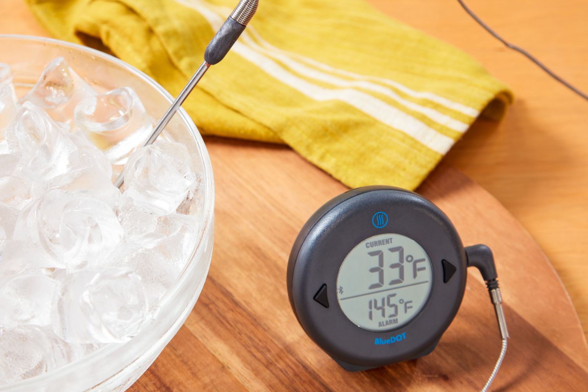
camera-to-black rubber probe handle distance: 34.3 cm
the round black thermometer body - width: 7.1 cm
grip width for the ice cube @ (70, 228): 3.7 cm
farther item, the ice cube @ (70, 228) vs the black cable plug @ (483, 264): the black cable plug
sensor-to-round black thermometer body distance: 35.1 cm
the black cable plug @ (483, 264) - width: 1.1 cm
